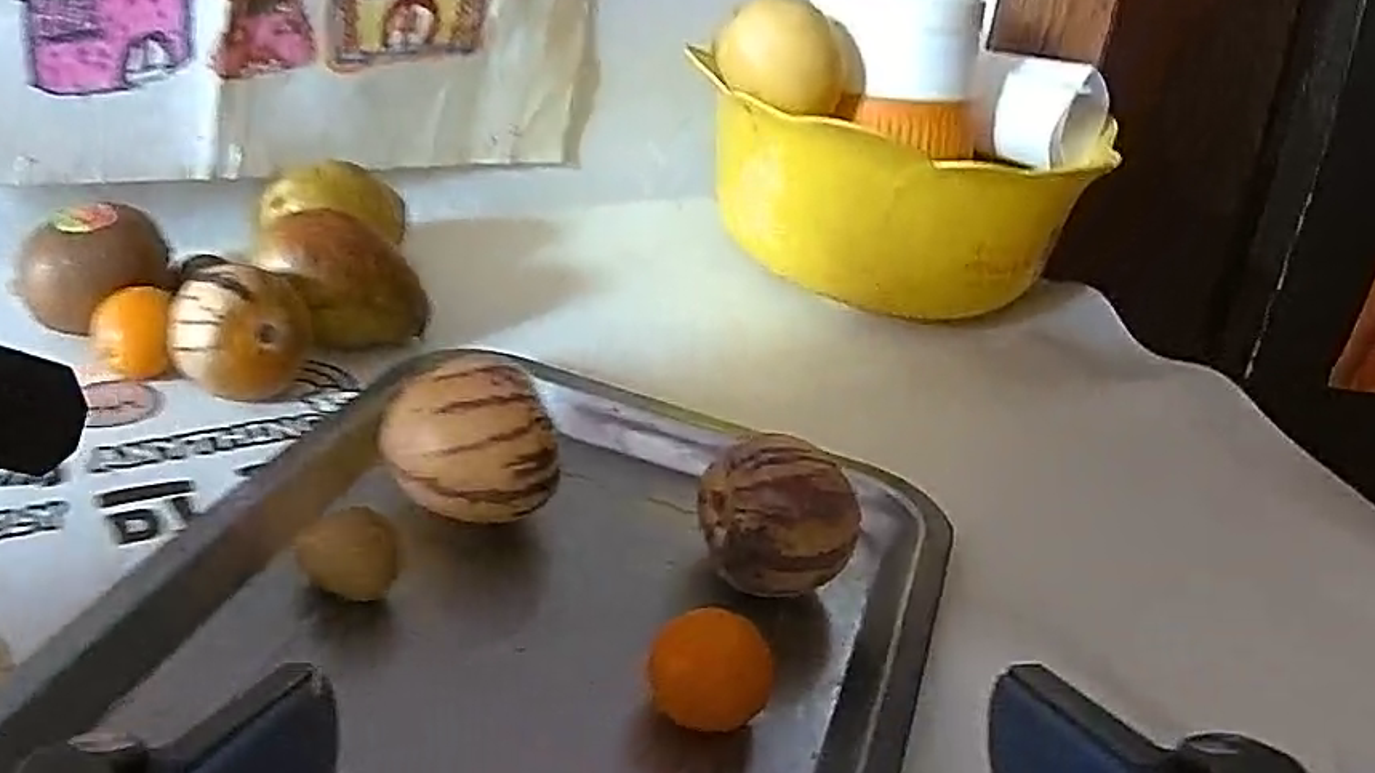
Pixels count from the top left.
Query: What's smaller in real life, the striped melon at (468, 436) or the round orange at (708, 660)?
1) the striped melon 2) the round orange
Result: 2) the round orange
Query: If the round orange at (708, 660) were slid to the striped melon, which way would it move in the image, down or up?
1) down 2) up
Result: 2) up
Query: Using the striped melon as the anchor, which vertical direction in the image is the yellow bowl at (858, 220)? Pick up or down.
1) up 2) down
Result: 1) up
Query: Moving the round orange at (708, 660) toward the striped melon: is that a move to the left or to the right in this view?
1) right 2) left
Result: 2) left
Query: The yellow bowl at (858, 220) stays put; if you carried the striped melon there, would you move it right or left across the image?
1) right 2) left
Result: 1) right
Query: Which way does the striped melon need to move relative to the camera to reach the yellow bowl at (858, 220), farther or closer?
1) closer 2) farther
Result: 2) farther
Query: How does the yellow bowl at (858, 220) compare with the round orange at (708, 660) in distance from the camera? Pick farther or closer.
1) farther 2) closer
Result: 1) farther
